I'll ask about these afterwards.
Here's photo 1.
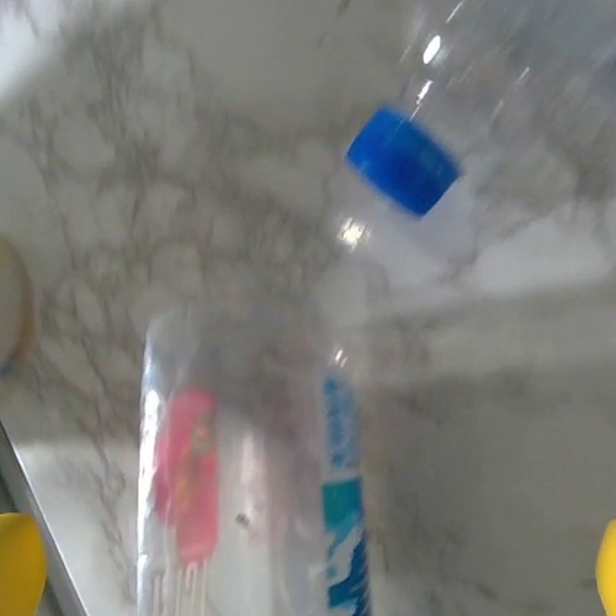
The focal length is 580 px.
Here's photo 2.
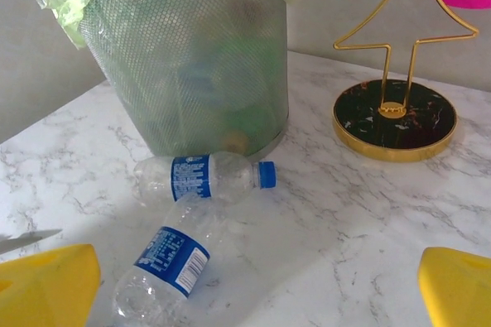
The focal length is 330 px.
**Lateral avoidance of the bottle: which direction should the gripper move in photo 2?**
right

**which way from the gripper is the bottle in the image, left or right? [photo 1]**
right

